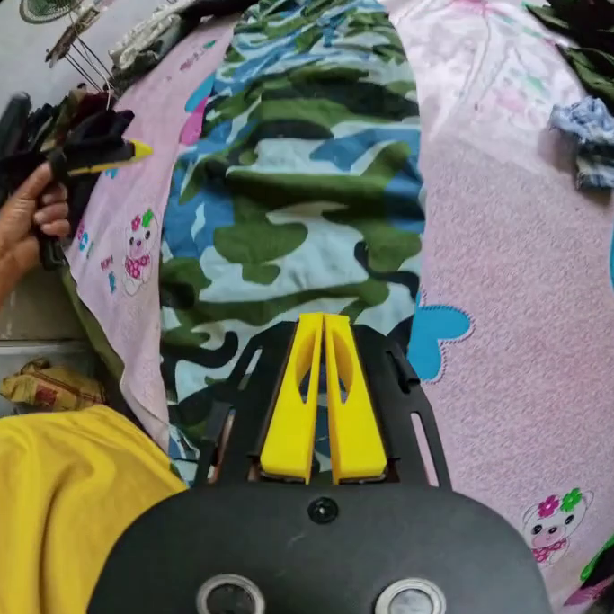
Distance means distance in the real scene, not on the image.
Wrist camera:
From the point at (102, 218) to the point at (470, 289) it is 70.8 cm.
Along the camera's viewing axis, the point at (371, 246) is 22.6 cm out.
From the point at (371, 246) to the point at (360, 517) it is 21.7 cm.
The actual distance between the point at (455, 280) and the point at (171, 363) is close to 32.9 cm.
Measured from the camera, the point at (102, 218) is 45.9 cm away.
